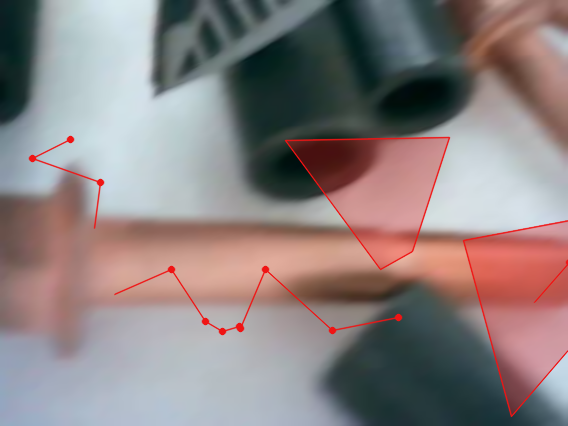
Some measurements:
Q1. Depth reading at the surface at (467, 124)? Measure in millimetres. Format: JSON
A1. {"answer_mm": 125}

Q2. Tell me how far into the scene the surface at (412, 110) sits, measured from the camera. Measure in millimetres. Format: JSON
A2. {"answer_mm": 122}

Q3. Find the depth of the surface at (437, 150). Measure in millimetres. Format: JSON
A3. {"answer_mm": 130}

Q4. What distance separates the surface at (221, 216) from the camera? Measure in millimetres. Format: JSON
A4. {"answer_mm": 139}

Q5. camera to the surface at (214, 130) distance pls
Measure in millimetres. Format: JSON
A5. {"answer_mm": 127}

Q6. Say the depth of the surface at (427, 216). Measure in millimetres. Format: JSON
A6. {"answer_mm": 139}

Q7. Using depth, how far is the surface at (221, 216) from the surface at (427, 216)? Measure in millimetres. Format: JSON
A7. {"answer_mm": 72}

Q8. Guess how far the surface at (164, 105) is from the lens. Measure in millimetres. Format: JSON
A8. {"answer_mm": 123}

